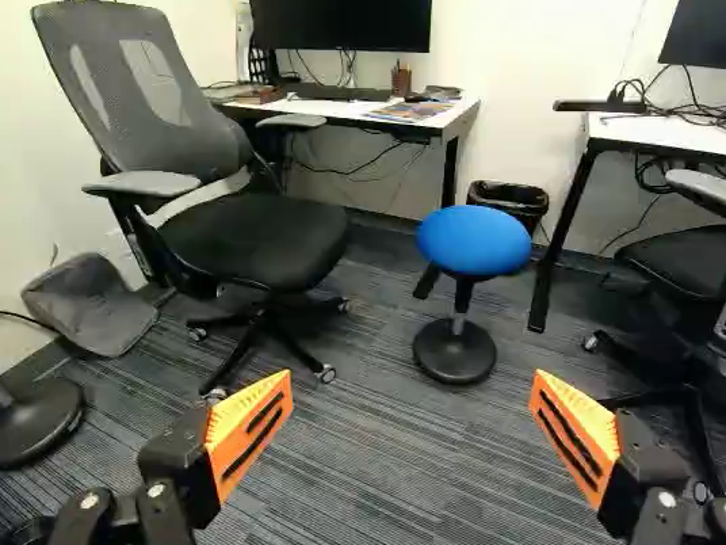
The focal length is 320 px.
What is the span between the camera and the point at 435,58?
5.115 ft

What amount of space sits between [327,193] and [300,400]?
4.777 ft

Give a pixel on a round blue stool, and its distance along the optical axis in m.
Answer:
[473, 240], 0.830 m

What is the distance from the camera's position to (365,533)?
777 millimetres

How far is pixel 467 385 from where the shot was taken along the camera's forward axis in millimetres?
1109

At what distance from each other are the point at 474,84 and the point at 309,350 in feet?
4.615

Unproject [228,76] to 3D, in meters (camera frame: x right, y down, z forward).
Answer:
(-0.644, -0.946, 1.756)

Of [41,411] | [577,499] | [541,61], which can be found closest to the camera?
[577,499]

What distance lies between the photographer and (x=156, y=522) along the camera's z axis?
3.76 inches

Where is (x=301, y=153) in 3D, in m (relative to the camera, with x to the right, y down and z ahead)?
(-0.371, -0.731, 2.155)

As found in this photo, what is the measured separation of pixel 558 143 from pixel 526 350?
98.3cm

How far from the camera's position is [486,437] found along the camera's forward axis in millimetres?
944

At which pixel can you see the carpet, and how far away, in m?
[396,509], 0.813 m

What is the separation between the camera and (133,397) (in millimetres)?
1192

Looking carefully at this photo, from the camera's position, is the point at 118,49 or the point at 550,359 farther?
the point at 550,359

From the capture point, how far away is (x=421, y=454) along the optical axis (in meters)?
0.924

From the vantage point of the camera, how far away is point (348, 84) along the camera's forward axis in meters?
1.699

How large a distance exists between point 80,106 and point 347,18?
1.018 metres

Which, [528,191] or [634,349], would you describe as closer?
[634,349]
